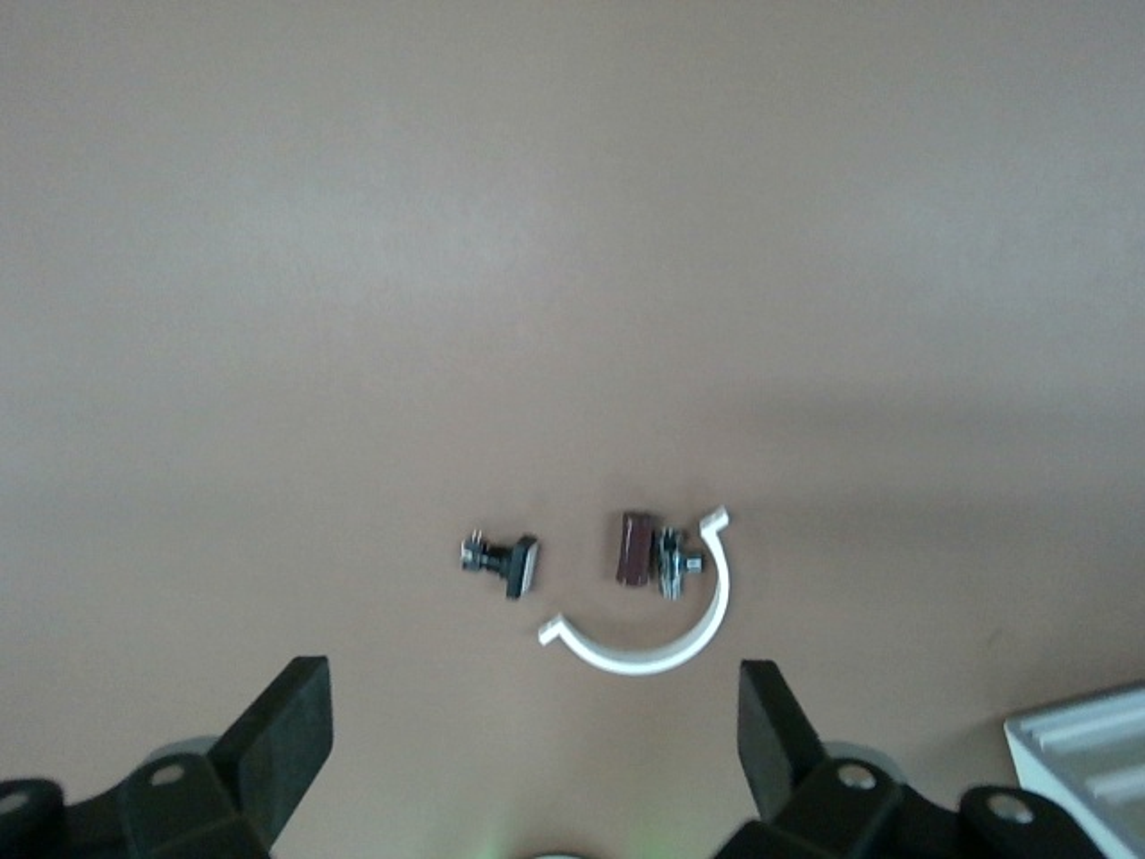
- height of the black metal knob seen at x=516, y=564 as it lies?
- 1.1 inches
